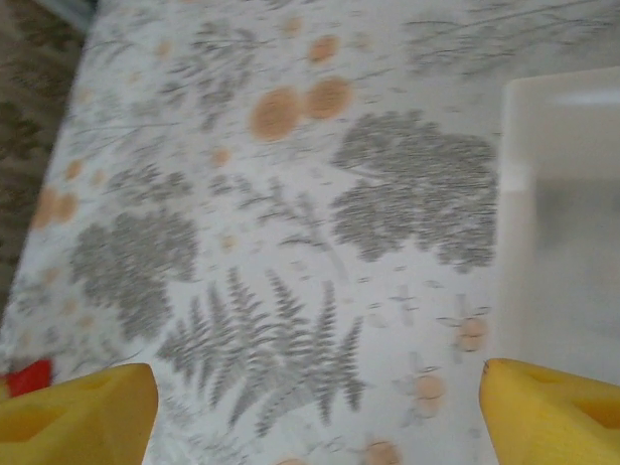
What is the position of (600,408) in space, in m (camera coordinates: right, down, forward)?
(0.053, 0.032, 0.070)

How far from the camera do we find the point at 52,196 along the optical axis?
395mm

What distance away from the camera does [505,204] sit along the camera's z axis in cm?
19.4

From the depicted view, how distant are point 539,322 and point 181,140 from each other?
278 mm

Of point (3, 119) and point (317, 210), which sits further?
point (3, 119)

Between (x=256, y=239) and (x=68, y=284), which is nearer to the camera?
(x=256, y=239)

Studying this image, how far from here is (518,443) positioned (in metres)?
0.078

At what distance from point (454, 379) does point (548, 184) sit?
0.342 feet

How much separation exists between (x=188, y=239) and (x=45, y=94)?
335 mm

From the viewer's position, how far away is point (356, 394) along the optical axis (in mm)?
210

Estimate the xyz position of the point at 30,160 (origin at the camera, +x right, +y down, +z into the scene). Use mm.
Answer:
(-333, -86, 466)

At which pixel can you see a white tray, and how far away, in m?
[573, 221], 0.178 m

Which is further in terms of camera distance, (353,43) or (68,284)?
(68,284)

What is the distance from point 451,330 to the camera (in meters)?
0.193

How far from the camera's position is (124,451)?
8.0cm

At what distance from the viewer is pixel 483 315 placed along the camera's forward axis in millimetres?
188

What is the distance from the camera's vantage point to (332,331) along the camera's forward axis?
224mm

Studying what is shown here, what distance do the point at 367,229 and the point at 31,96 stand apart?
0.456m
